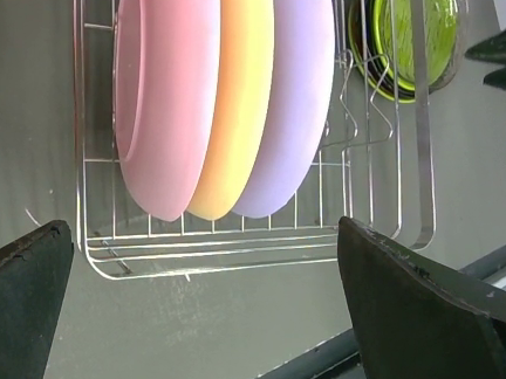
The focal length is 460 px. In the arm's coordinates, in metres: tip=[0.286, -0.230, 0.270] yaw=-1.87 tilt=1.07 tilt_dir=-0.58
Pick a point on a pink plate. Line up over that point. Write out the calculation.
Pink plate: pixel (165, 67)
Spot straight below the gripper: (66, 230)
Gap right in the picture ≈ 0.011 m
Gap up in the picture ≈ 0.078 m
Picture right, in the arm's axes = (cos(yaw), sin(yaw)) = (cos(-1.87), sin(-1.87)) = (-0.295, -0.956)
Picture up, in the arm's axes = (-sin(yaw), cos(yaw)) = (0.956, -0.295)
Move = gap right · picture right + gap up · picture up = 0.011 · (-0.295, -0.956) + 0.078 · (0.956, -0.295) = (0.071, -0.034) m
New position = tip + move = (0.286, -0.230) + (0.071, -0.034) = (0.357, -0.264) m
Length of the move = √(0.071² + (-0.034)²) = 0.079 m
Lined up to begin with (within 0.02 m)? 0.079 ≥ 0.02, so no
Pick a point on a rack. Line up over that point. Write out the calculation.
Rack: pixel (371, 170)
Spot straight below the gripper: (66, 230)
Gap right in the picture ≈ 0.334 m
Gap up in the picture ≈ 0.068 m
Picture right, in the arm's axes = (cos(yaw), sin(yaw)) = (cos(-1.87), sin(-1.87)) = (-0.295, -0.956)
Picture up, in the arm's axes = (-sin(yaw), cos(yaw)) = (0.956, -0.295)
Move = gap right · picture right + gap up · picture up = 0.334 · (-0.295, -0.956) + 0.068 · (0.956, -0.295) = (-0.034, -0.339) m
New position = tip + move = (0.286, -0.230) + (-0.034, -0.339) = (0.252, -0.569) m
Length of the move = √((-0.034)² + (-0.339)²) = 0.341 m
Lined up to begin with (within 0.02 m)? 0.341 ≥ 0.02, so no
